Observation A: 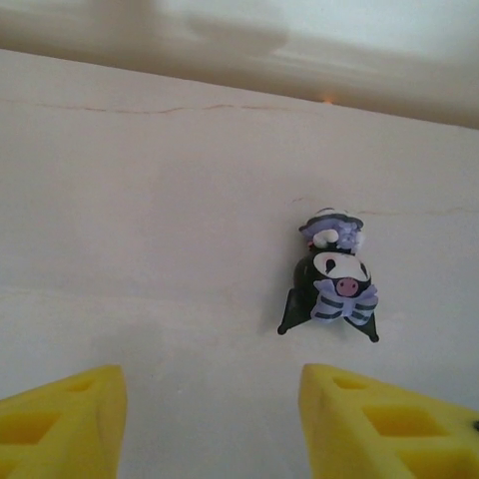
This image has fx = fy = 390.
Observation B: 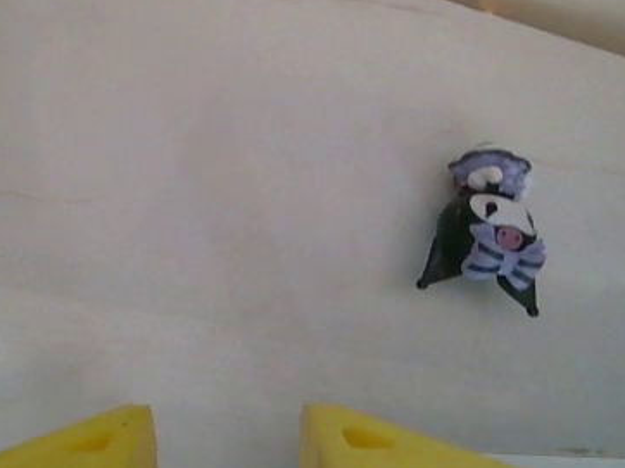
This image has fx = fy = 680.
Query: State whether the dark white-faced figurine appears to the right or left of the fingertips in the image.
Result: right
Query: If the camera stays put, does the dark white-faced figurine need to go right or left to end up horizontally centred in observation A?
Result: left
